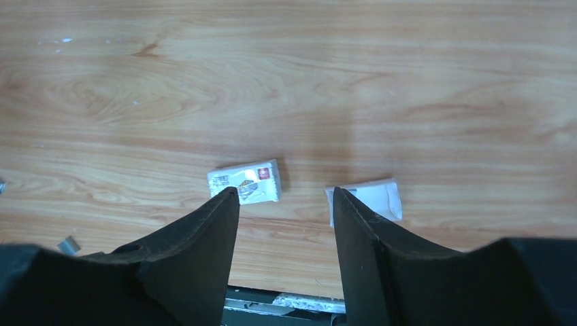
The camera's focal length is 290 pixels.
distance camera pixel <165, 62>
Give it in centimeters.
23.6 centimeters
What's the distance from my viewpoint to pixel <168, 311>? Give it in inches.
2.6 inches
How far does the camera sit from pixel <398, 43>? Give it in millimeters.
207 millimeters
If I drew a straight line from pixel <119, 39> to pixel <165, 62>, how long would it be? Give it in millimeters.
44 millimeters
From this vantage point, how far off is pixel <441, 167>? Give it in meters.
0.218 meters
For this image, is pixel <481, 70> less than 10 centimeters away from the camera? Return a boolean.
false
